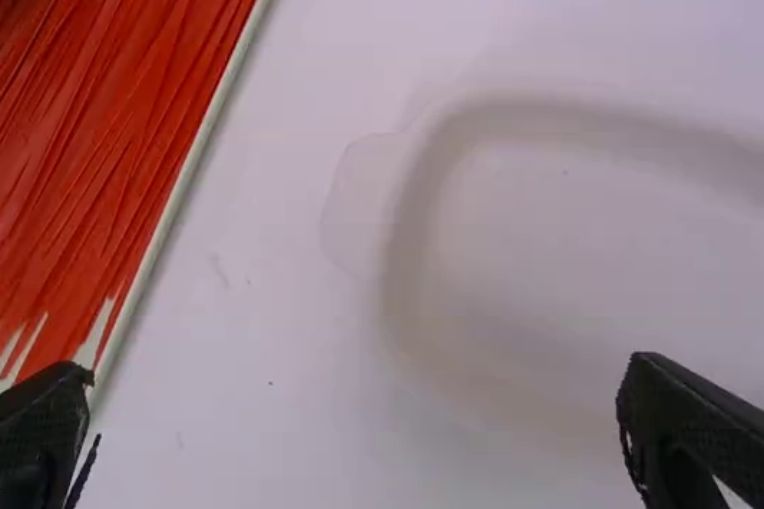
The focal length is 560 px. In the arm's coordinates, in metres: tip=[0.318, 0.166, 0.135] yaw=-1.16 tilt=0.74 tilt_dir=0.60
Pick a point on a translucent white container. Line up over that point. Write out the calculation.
Translucent white container: pixel (566, 248)
Where the gripper would land: (421, 358)
Offset right in the picture ≈ 0.067 m
Offset up in the picture ≈ 0.047 m
Picture right, in the arm's axes = (cos(yaw), sin(yaw)) = (cos(-1.16), sin(-1.16)) = (0.399, -0.917)
Picture up, in the arm's axes = (-sin(yaw), cos(yaw)) = (0.917, 0.399)
Move = offset right × picture right + offset up × picture up = 0.067 × (0.399, -0.917) + 0.047 × (0.917, 0.399) = (0.070, -0.043) m
Goal = tip + move = (0.318, 0.166) + (0.070, -0.043) = (0.388, 0.123) m
Length of the move = √(0.070² + (-0.043)²) = 0.082 m
Lined up already (within 0.02 m)? 0.082 ≥ 0.02, so no
